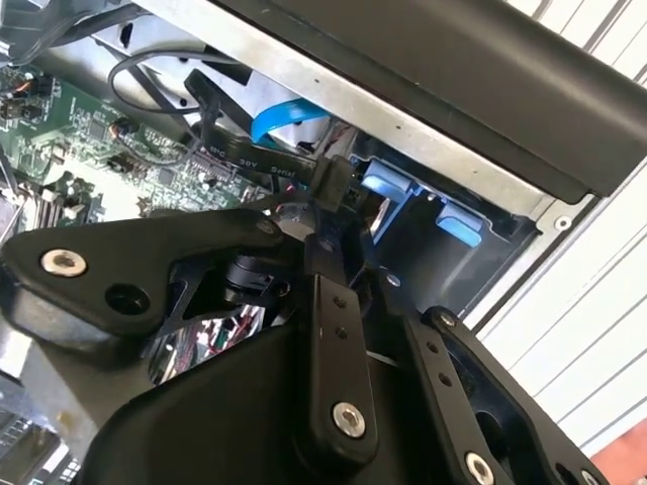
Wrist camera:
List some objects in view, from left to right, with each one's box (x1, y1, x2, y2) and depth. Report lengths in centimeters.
green circuit board: [0, 67, 267, 216]; 29.8 cm
black cable: [52, 4, 151, 47]; 17.0 cm
black cable: [97, 41, 199, 139]; 28.3 cm
black cable: [107, 50, 239, 115]; 18.8 cm
black cable: [114, 133, 201, 168]; 28.2 cm
black cable: [202, 124, 316, 185]; 10.6 cm
blue plastic latch: [251, 98, 329, 143]; 13.0 cm
blue plastic latch: [362, 162, 412, 204]; 13.7 cm
blue plastic latch: [436, 202, 483, 248]; 13.8 cm

